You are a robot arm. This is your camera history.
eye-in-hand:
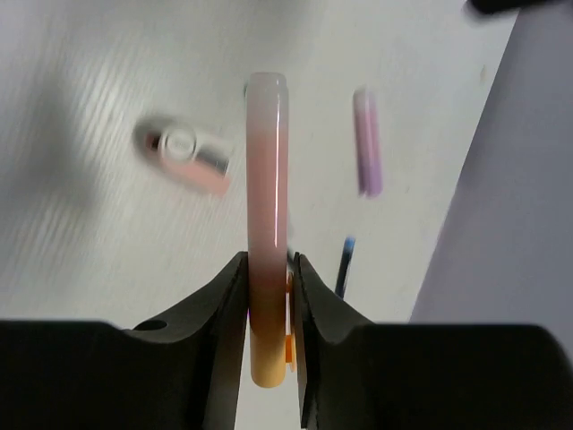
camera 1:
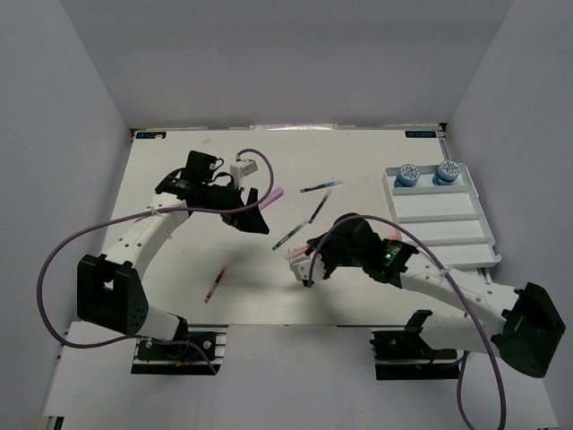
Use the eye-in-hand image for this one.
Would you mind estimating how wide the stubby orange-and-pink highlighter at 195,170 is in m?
0.036 meters
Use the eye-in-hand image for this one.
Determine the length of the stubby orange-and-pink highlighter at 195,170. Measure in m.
0.057 meters
